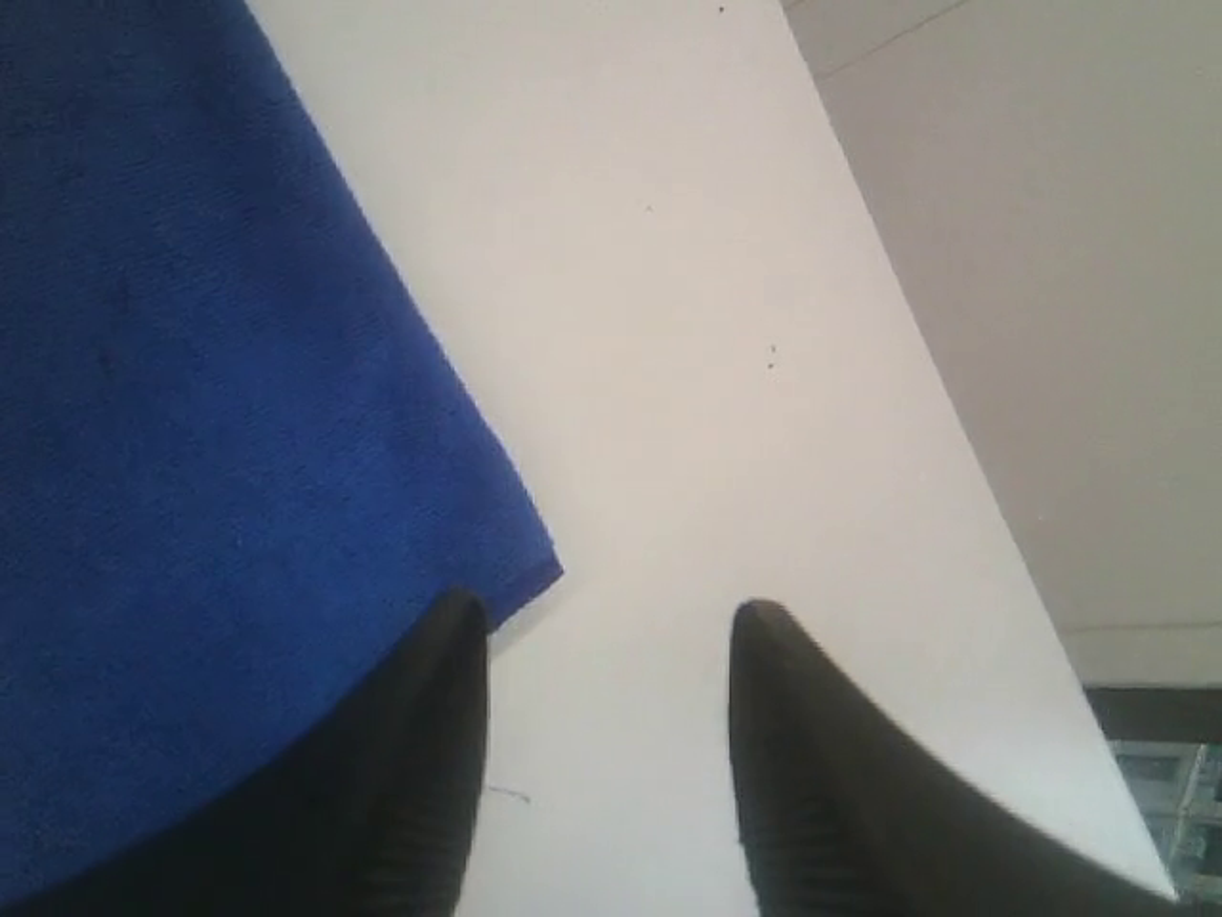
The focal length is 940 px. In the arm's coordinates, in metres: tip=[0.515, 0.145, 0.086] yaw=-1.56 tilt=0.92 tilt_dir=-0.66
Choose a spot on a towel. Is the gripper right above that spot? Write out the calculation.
Towel: pixel (212, 442)
Spot straight below the gripper: (341, 684)
Offset right in the picture ≈ -0.031 m
Offset up in the picture ≈ 0.039 m
Picture right, in the arm's axes = (cos(yaw), sin(yaw)) = (cos(-1.56), sin(-1.56)) = (0.011, -1.000)
Picture up, in the arm's axes = (-sin(yaw), cos(yaw)) = (1.000, 0.011)
Move = offset right × picture right + offset up × picture up = -0.031 × (0.011, -1.000) + 0.039 × (1.000, 0.011) = (0.039, 0.031) m
Target = tip + move = (0.515, 0.145) + (0.039, 0.031) = (0.554, 0.176) m
Length of the move = √(0.039² + 0.031²) = 0.050 m
Lined up (within 0.02 m)? 0.050 ≥ 0.02, so no
